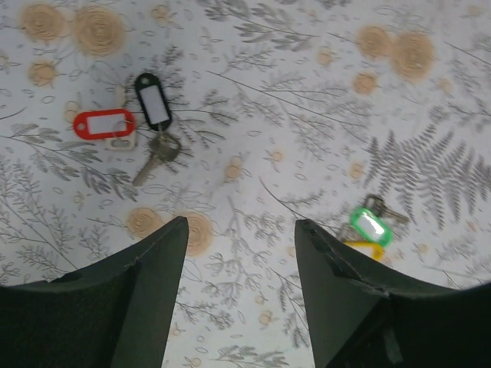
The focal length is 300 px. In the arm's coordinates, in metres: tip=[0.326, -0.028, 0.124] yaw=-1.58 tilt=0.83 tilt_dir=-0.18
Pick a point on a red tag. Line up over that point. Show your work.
Red tag: at (115, 123)
Where the gripper would land: (218, 201)
Gap right in the image ≈ -0.084 m
Gap up in the image ≈ 0.065 m
Image right, in the arm's axes = (cos(yaw), sin(yaw)) = (cos(-1.58), sin(-1.58)) = (-0.009, -1.000)
Image up, in the arm's axes = (-sin(yaw), cos(yaw)) = (1.000, -0.009)
Move = gap right × image right + gap up × image up = -0.084 × (-0.009, -1.000) + 0.065 × (1.000, -0.009) = (0.066, 0.083) m
New position = tip + move = (0.326, -0.028) + (0.066, 0.083) = (0.392, 0.055) m
Distance to move = √(0.066² + 0.083²) = 0.106 m
Lined up already (within 0.02 m)? 0.106 ≥ 0.02, so no
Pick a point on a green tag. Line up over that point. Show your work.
Green tag: at (367, 224)
Where the gripper would land: (218, 201)
Gap right in the image ≈ 0.140 m
Gap up in the image ≈ -0.024 m
Image right, in the arm's axes = (cos(yaw), sin(yaw)) = (cos(-1.58), sin(-1.58)) = (-0.009, -1.000)
Image up, in the arm's axes = (-sin(yaw), cos(yaw)) = (1.000, -0.009)
Move = gap right × image right + gap up × image up = 0.140 × (-0.009, -1.000) + (-0.024) × (1.000, -0.009) = (-0.025, -0.140) m
New position = tip + move = (0.326, -0.028) + (-0.025, -0.140) = (0.301, -0.168) m
Distance to move = √((-0.025)² + (-0.140)²) = 0.142 m
Lined up already (within 0.02 m)? 0.142 ≥ 0.02, so no
